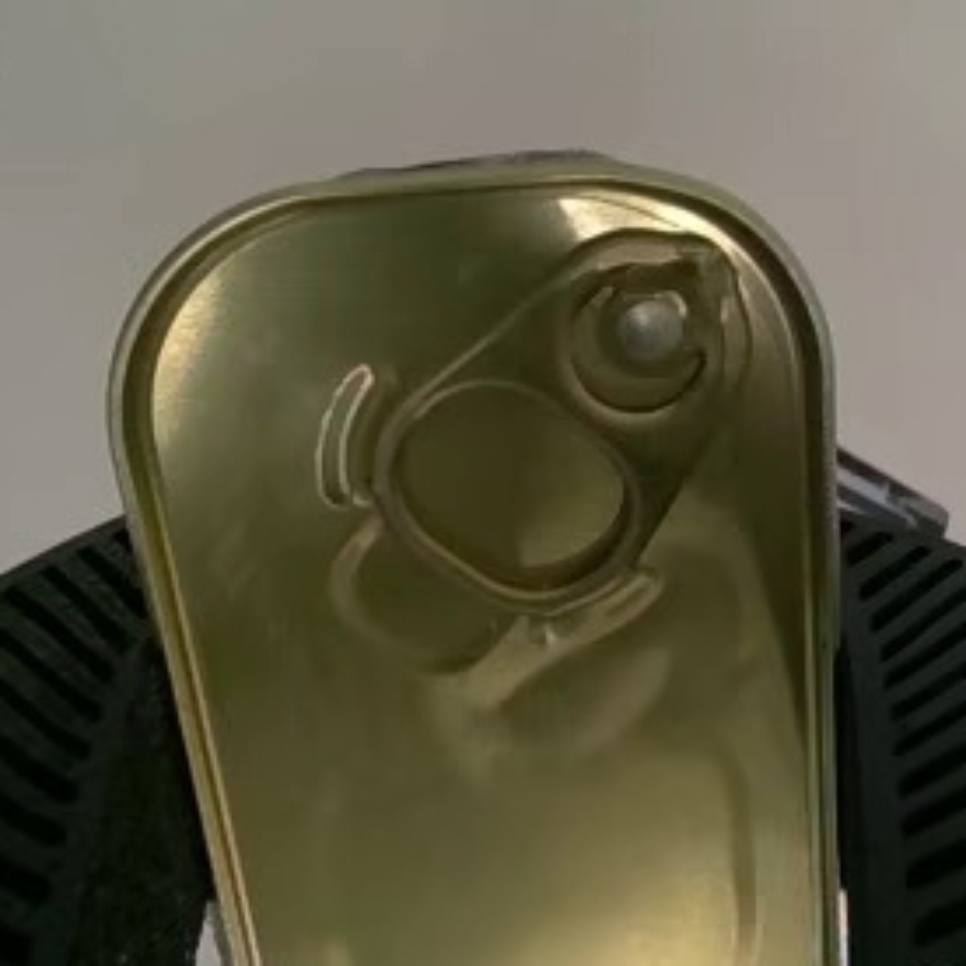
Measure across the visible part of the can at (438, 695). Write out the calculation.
Real size: about 5.2 cm
Edge pixels: (184, 724), (831, 652)
Size in pixels = sqrt((831 - 184)^2 + (724 - 652)^2) = 651 px
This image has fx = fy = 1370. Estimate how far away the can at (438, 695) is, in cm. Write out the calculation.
Depth = focal length * real size / size in pixels = 1370 * 5.2 / 651 = 10.9 cm
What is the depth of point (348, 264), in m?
0.103
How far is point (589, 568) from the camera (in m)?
0.109
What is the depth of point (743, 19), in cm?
38.0
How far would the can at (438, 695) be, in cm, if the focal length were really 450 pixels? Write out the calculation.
Depth = focal length * real size / size in pixels = 450 * 5.2 / 651 = 3.6 cm
